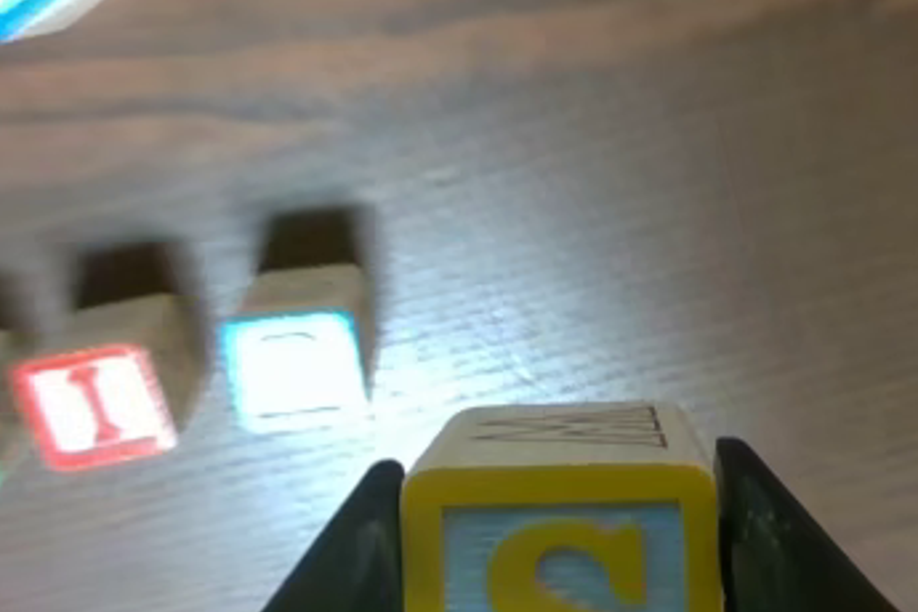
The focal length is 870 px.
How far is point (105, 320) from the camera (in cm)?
21.8
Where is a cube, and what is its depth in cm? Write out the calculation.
Pixel: (560, 493)
Endpoints: (403, 546), (717, 546)
Apparent size = 717 − 403 = 314 px
Actual size ≈ 2.9 cm
Distance from the camera = focal length × actual size ÷ apparent size = 870 × 2.9 ÷ 314 = 8.0 cm
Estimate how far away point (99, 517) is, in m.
0.25
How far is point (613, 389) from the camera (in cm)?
25.0
